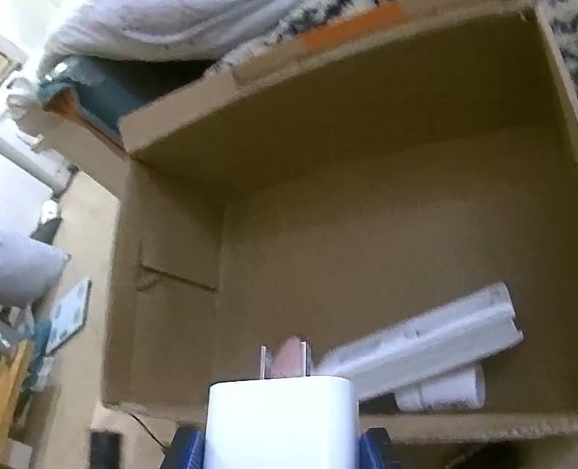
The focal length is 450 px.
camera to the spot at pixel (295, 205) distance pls approximately 34.3cm
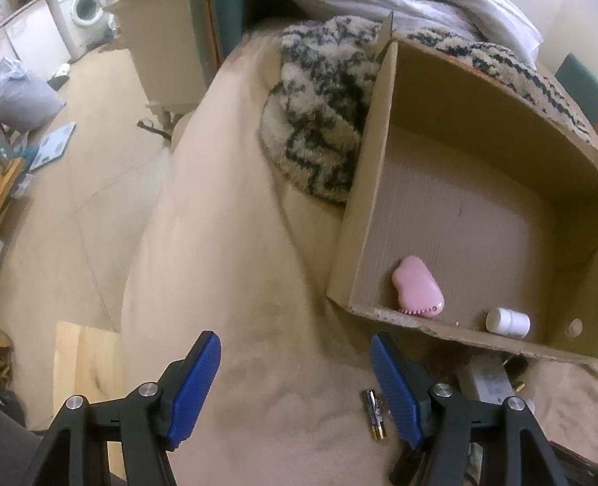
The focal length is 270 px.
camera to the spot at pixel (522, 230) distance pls approximately 22.8cm
